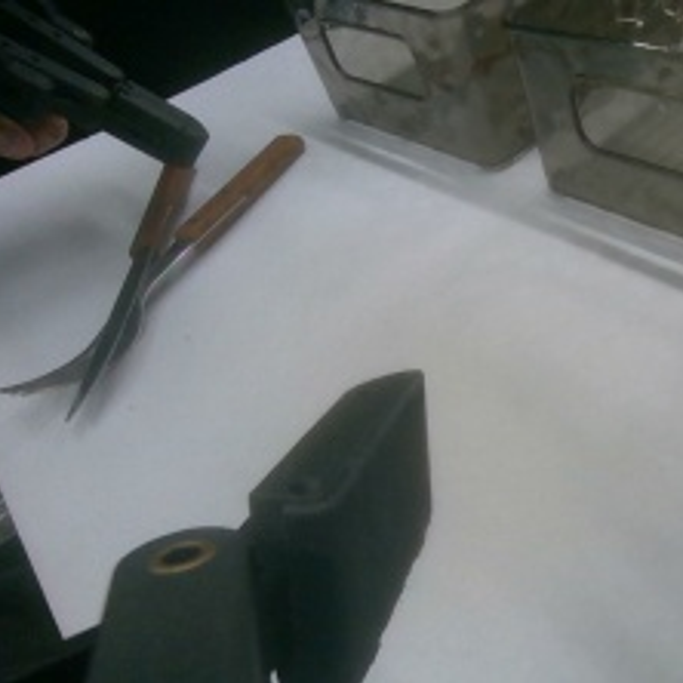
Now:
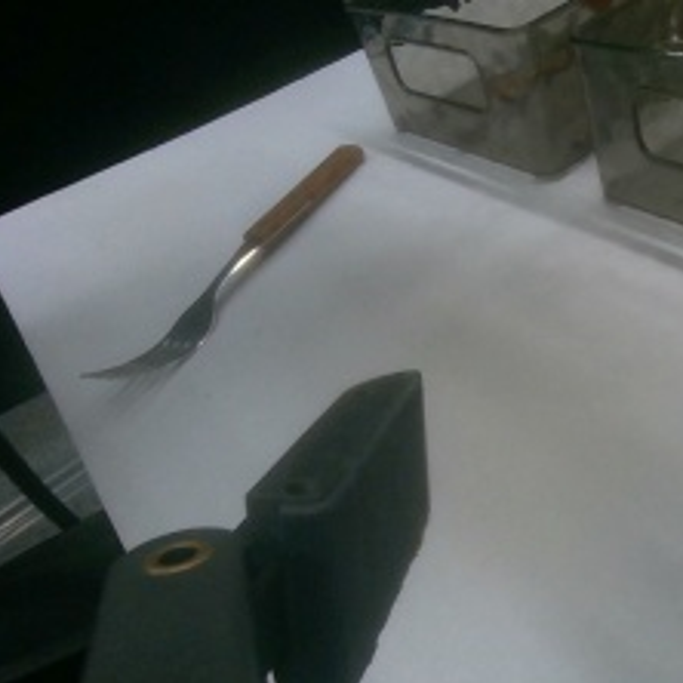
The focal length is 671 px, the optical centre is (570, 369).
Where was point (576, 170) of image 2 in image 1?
[520, 161]
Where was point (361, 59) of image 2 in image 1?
[298, 44]
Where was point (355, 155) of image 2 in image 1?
[294, 145]
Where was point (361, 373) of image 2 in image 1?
[293, 382]
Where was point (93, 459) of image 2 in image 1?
[9, 481]
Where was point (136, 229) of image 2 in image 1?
[64, 227]
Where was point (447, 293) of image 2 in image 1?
[385, 294]
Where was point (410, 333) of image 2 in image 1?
[346, 338]
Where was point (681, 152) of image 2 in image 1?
[623, 142]
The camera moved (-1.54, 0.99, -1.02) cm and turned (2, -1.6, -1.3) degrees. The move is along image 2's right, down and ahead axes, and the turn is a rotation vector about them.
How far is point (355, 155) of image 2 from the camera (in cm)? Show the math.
Same point in image 1: (294, 145)
Lens distortion: small
Without the rotation = (294, 145) rotated by (-2, 1.6, 1.3) degrees = (323, 167)
Parallax in x = 323 - 355 = -32 px
Pixels from centre = 323 - 570 = -247 px
Depth = (focal length * move right - pixels from centre * move ahead) / parallax = (671 * (-1.54) - (-247) * (-1.02)) / (-32) = (-1033.34 - 251.94) / (-32) = -1285.28 / (-32) = 40.2 cm
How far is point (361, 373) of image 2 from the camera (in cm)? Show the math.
Same point in image 1: (293, 382)
Lens distortion: small
Without the rotation = (293, 382) rotated by (-2, 1.6, 1.3) degrees = (314, 399)
Parallax in x = 314 - 361 = -47 px
Pixels from centre = 314 - 570 = -256 px
Depth = (focal length * move right - pixels from centre * move ahead) / parallax = (671 * (-1.54) - (-256) * (-1.02)) / (-47) = (-1033.34 - 261.12) / (-47) = -1294.46 / (-47) = 27.5 cm
